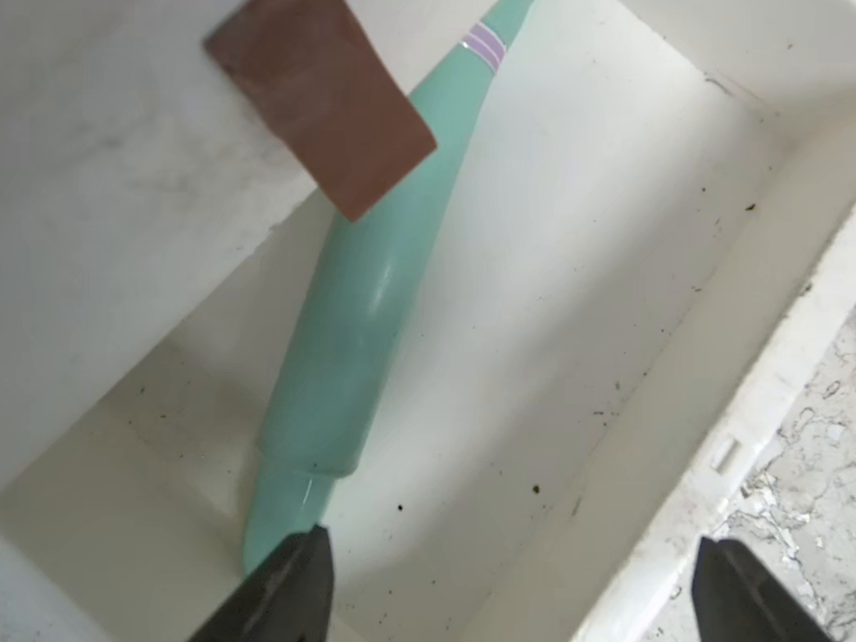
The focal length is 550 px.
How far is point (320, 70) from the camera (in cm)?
8.7
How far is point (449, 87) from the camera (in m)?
0.170
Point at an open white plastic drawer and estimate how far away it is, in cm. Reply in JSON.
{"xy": [847, 293], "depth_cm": 13.5}
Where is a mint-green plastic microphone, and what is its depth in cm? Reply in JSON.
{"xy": [354, 293], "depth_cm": 16.2}
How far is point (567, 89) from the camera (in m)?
0.219
